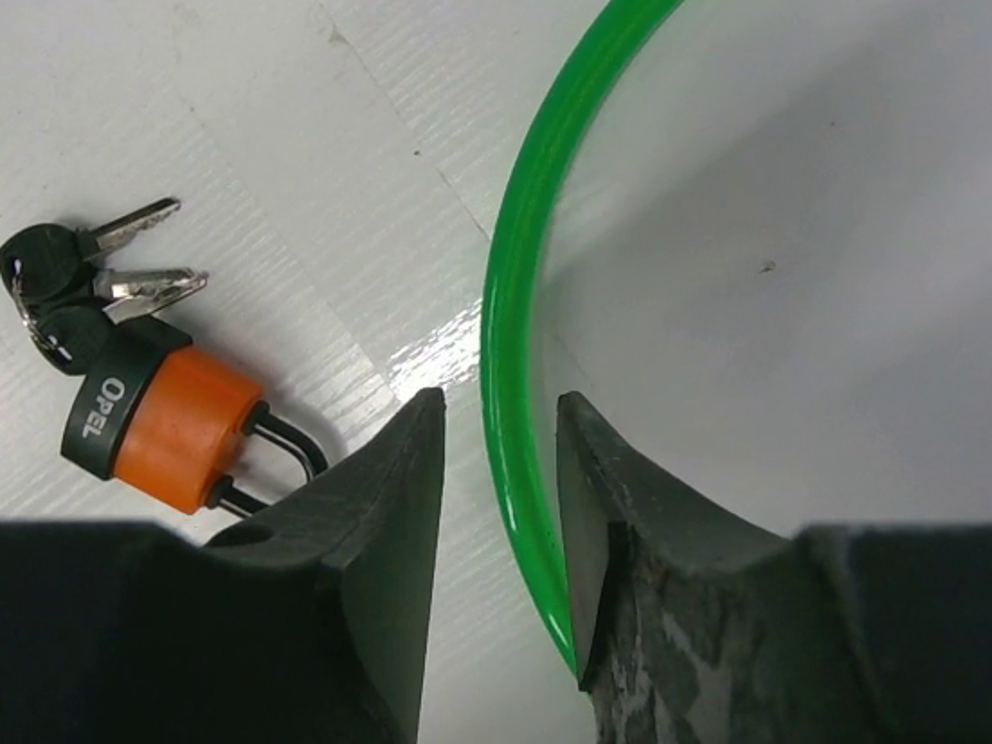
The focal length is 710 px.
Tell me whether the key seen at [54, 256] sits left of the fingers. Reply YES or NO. YES
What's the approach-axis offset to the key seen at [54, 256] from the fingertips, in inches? 2 in more.
